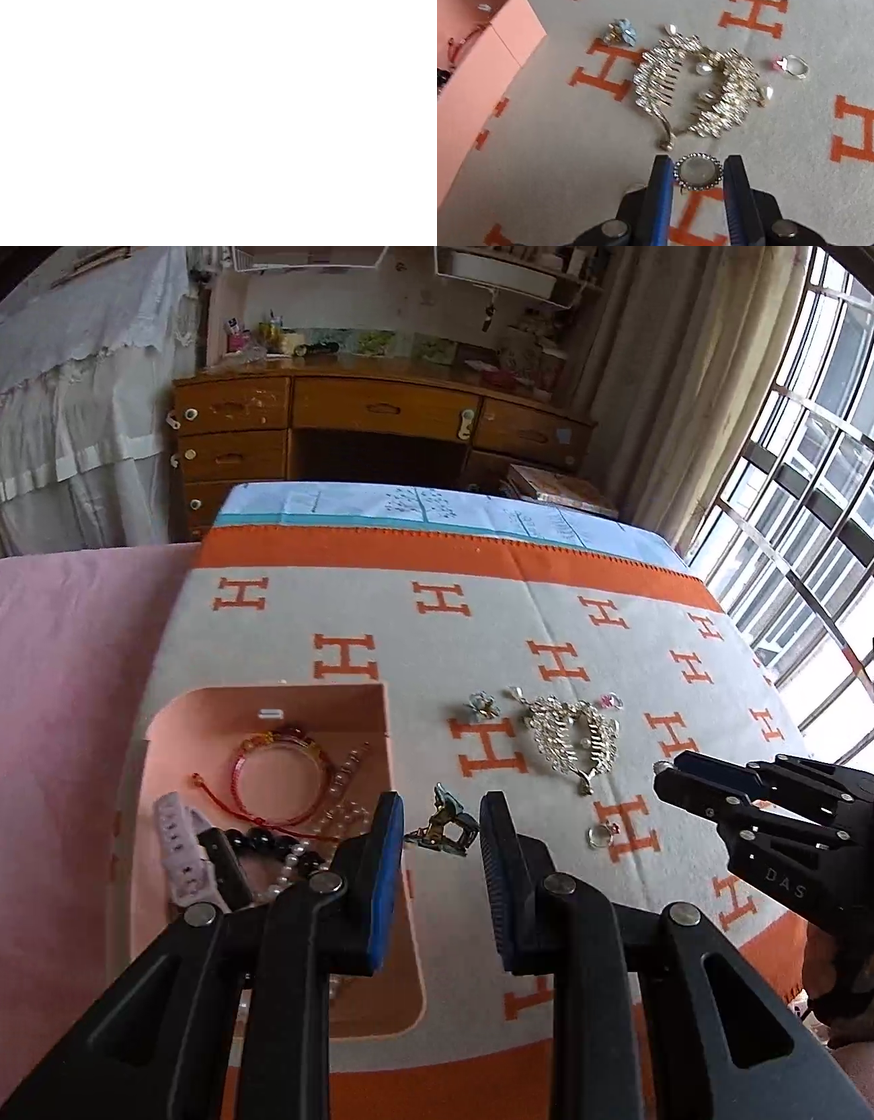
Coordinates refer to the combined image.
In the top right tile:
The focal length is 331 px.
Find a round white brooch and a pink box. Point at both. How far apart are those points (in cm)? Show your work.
Round white brooch: at (697, 172), depth ≈ 11.7 cm
Pink box: at (491, 74), depth ≈ 20.2 cm
Difference across the image ≈ 15.0 cm
Depth difference = 20.2 - 11.7 = 8.5 cm
Distance = √(difference across the image² + depth difference²) = √(15.0² + 8.5²) = 17.2 cm
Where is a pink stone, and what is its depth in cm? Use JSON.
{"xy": [791, 67], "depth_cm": 20.6}
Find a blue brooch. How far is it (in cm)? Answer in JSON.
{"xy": [620, 32], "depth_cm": 22.5}
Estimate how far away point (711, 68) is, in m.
0.208
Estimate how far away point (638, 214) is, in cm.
8.9
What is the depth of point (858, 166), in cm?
16.3
